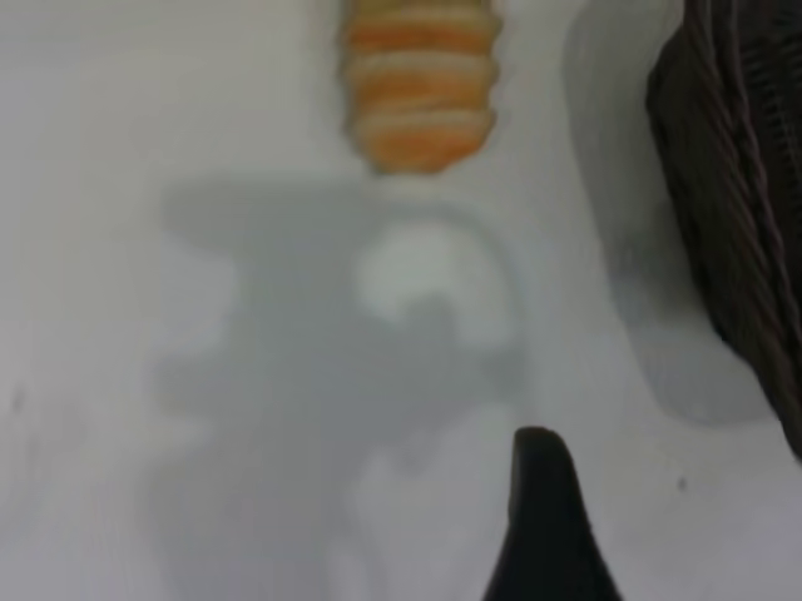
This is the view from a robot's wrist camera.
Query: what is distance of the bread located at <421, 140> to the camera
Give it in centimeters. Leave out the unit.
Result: 30.4
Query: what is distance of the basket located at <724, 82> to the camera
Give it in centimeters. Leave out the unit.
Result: 25.2
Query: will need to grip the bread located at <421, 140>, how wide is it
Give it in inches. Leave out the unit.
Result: 1.0
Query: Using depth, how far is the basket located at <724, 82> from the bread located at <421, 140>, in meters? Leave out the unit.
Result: 0.111
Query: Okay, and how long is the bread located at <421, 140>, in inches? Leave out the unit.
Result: 2.0
